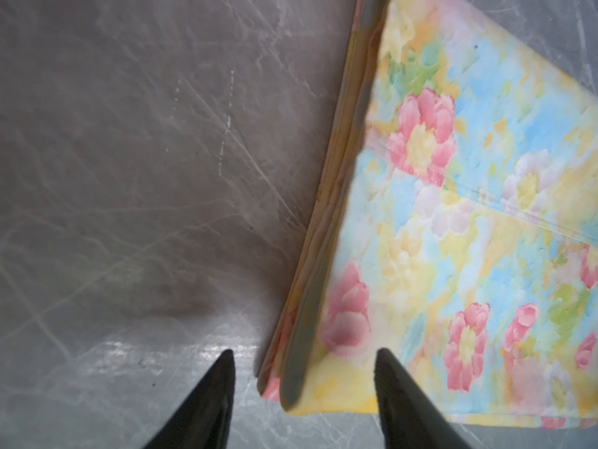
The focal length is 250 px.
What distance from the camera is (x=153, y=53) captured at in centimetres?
9.4

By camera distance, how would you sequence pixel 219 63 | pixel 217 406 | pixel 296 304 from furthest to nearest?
pixel 296 304
pixel 219 63
pixel 217 406

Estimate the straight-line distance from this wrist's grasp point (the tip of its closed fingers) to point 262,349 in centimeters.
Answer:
3.9

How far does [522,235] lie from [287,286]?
151 millimetres

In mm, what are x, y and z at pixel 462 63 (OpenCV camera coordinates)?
(76, -70, 112)

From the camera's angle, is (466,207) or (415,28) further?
(466,207)

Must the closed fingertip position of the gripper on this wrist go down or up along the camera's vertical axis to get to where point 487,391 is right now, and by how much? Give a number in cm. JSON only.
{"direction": "down", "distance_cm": 4.9}

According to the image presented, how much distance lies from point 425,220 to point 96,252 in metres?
0.143

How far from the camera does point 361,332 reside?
110mm

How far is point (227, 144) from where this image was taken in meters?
0.107

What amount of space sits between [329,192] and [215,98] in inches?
2.39

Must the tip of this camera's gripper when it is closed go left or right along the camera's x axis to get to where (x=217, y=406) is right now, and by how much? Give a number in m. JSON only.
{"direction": "left", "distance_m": 0.027}

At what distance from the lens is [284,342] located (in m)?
0.125

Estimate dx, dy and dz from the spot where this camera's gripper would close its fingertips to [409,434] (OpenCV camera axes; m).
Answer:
(0.029, 0.006, -0.024)

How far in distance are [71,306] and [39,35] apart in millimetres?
88

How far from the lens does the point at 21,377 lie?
3.81 inches

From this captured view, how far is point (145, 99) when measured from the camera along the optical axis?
9.6cm

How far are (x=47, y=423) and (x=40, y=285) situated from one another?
52 mm

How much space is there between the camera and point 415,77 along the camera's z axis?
10.7cm

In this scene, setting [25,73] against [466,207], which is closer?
[25,73]

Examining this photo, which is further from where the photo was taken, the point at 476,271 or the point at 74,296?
the point at 476,271

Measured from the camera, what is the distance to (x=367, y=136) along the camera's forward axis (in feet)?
0.338

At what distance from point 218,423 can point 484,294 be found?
155 millimetres

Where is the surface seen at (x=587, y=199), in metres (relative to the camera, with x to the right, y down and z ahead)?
(0.203, -0.016, 0.169)

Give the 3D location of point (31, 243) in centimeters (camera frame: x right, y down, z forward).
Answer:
(-9.4, 0.6, 9.2)

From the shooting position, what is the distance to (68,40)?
0.284ft

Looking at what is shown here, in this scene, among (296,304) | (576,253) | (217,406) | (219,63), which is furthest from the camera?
(576,253)
